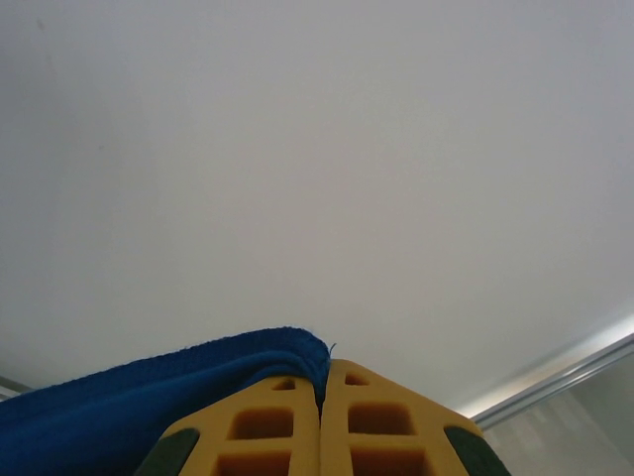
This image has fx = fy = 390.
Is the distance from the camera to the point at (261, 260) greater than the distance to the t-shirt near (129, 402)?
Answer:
yes
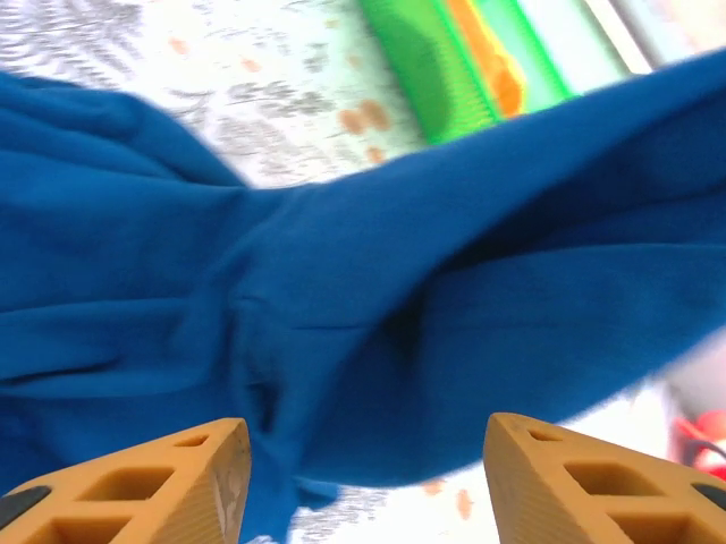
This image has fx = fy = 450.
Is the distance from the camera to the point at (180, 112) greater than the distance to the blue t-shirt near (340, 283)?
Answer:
yes
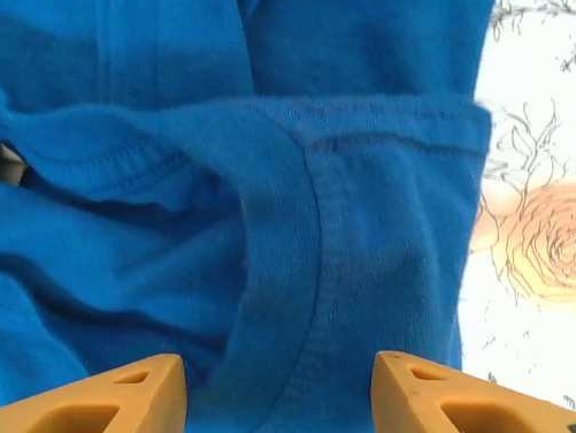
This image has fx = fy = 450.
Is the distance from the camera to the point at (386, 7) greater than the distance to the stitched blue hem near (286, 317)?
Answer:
yes
